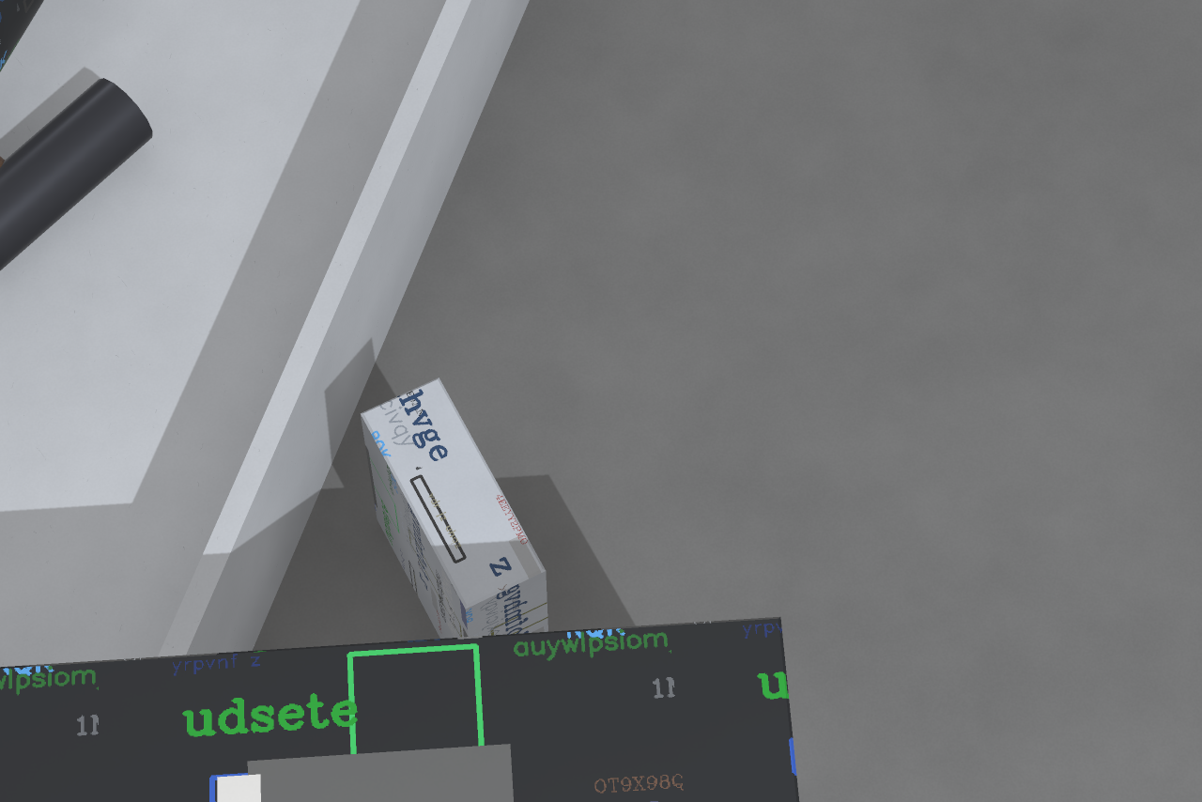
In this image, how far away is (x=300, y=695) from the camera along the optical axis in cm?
83.6

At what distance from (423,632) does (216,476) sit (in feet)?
0.289

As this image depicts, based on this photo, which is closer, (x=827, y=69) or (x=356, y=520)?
(x=356, y=520)

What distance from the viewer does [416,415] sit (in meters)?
0.978

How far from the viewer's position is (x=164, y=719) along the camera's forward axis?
0.833 meters

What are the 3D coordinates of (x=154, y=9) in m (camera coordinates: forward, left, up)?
(1.136, 0.159, 0.139)

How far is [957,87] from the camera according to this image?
112.5cm

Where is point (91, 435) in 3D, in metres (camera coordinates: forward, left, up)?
(1.063, 0.169, -0.011)

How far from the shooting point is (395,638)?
1034 mm

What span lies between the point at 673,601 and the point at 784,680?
204 mm

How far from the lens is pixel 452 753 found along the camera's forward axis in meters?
0.829

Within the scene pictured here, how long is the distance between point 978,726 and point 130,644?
274mm

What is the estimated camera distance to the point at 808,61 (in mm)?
1130

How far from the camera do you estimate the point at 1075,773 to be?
1.014 meters

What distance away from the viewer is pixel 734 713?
833 millimetres

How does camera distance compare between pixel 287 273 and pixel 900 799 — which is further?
pixel 287 273

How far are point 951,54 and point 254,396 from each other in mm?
276

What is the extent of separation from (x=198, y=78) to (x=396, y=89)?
0.070 metres

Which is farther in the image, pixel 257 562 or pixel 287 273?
pixel 287 273

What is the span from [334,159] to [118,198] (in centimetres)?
7.6

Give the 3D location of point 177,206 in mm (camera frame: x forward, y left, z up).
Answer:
(1101, 146, 67)
